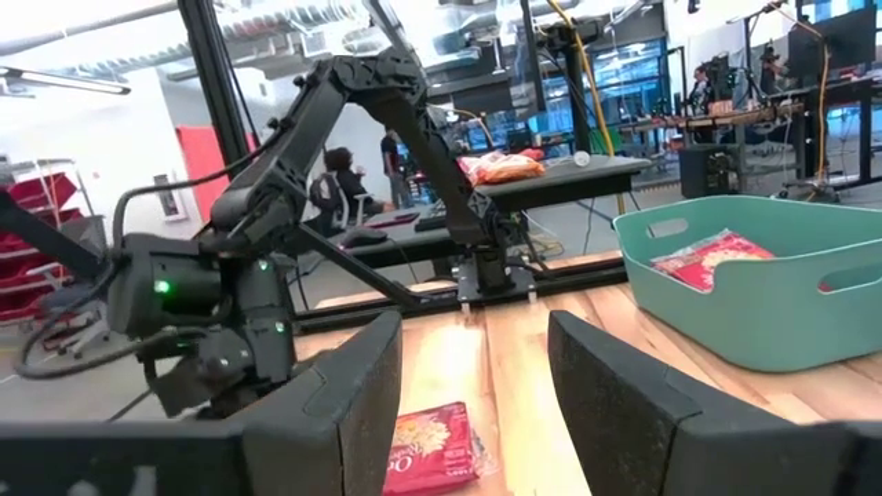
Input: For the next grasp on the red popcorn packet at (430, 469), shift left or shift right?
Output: left
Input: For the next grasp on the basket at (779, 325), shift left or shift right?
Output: right
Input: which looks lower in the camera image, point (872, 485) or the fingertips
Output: point (872, 485)
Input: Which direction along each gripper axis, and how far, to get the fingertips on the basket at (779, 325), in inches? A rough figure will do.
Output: right 11 in / down 6 in / forward 10 in
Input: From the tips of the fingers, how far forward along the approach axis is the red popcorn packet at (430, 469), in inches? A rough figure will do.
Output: 7 in
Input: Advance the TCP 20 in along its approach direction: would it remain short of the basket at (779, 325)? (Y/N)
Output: N
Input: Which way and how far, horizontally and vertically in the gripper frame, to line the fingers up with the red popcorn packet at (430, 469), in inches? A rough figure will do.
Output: left 1 in / down 10 in
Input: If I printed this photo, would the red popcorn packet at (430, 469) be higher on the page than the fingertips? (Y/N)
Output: N
